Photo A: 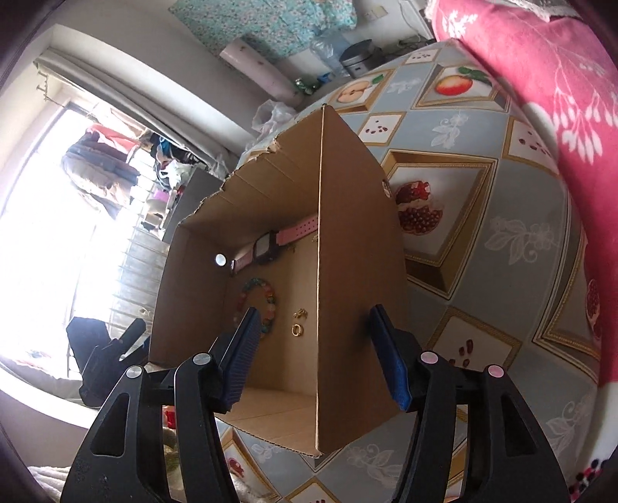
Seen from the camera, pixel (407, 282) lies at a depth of 189 millimeters.
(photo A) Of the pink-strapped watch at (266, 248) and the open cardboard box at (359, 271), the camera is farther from the pink-strapped watch.
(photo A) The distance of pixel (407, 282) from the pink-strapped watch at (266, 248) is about 187 millimeters.
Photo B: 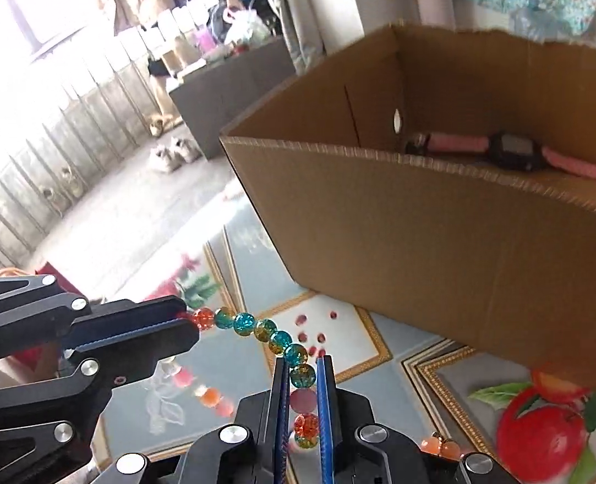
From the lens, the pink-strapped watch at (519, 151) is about 212 millimeters away.
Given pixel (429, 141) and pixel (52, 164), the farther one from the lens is pixel (52, 164).
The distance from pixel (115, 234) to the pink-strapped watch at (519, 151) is 1554 millimeters.
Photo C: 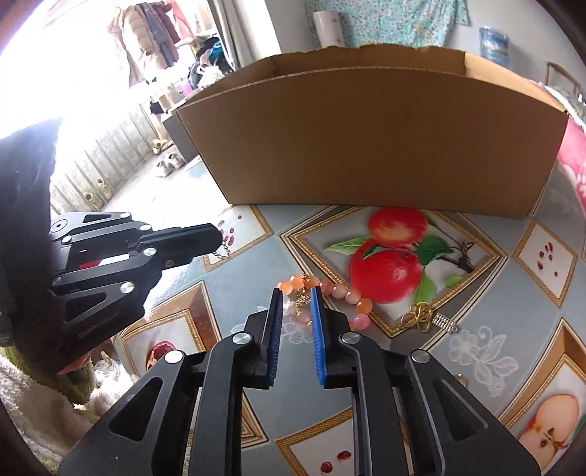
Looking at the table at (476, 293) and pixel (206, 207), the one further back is pixel (206, 207).
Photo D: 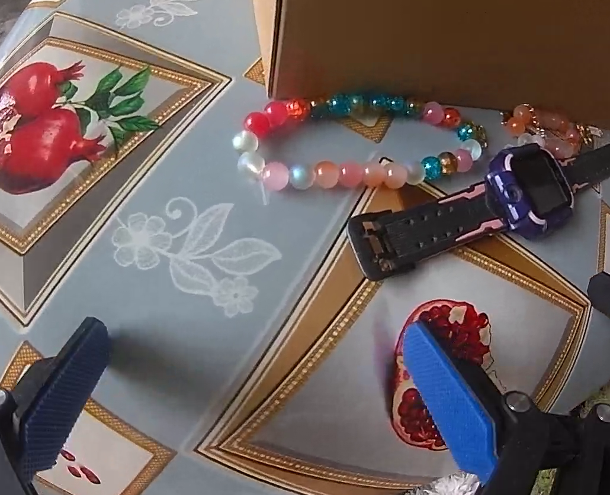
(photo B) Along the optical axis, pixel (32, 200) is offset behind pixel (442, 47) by 1488 millimeters.
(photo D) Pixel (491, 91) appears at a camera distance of 152 millimeters.
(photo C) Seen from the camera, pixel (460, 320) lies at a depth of 107 millimeters.
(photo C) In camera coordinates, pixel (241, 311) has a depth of 150 millimeters.
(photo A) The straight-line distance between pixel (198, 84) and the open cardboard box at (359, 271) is 1865 millimeters.
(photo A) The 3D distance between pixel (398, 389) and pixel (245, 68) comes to 1991 millimeters.
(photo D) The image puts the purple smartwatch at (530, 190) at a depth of 139 millimeters.
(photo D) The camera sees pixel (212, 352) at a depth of 110 millimeters.
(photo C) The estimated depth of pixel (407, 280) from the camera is 134 millimeters.
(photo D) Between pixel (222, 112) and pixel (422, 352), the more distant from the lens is pixel (222, 112).
